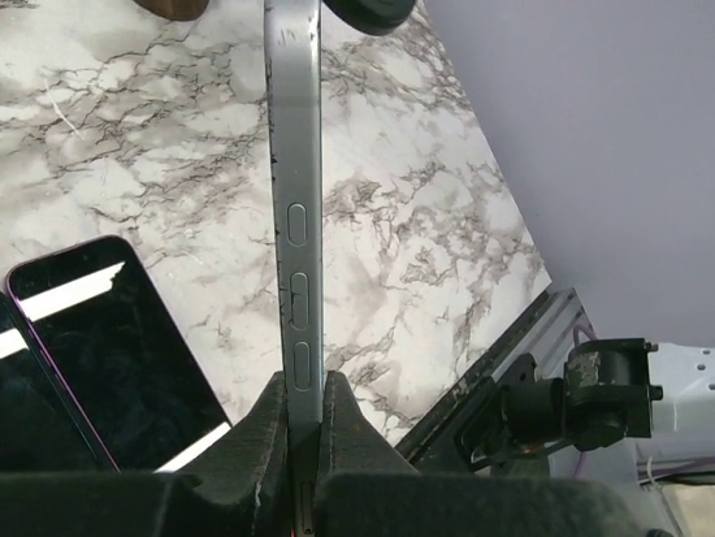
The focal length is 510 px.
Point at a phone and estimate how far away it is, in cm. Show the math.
Location: (104, 328)
Endpoints: (66, 385), (173, 325)
Apparent size = √((173 − 66)² + (385 − 325)²) = 123 px
Actual size ≈ 6.7 cm
Distance = focal length × actual size / apparent size = 510 × 6.7 / 123 = 27.8 cm
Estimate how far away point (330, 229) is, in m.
0.44
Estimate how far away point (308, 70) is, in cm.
7.0
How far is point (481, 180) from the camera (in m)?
0.67
